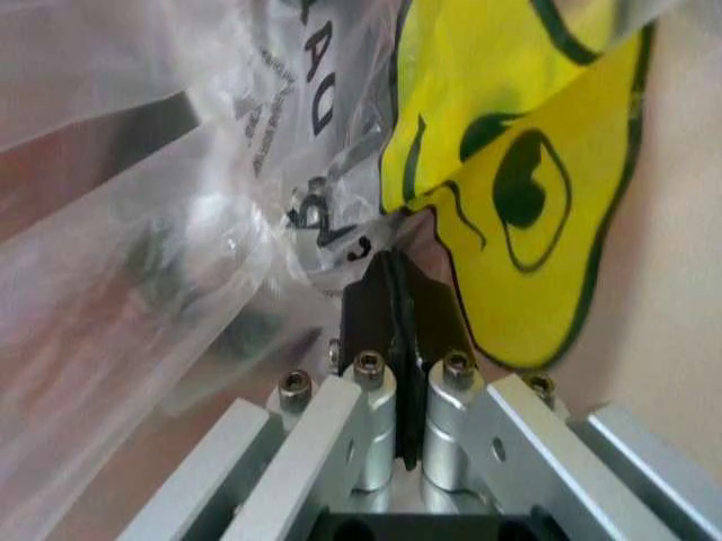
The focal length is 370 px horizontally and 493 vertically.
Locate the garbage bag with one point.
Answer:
(169, 259)

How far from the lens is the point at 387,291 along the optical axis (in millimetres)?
115

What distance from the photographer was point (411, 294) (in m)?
0.113
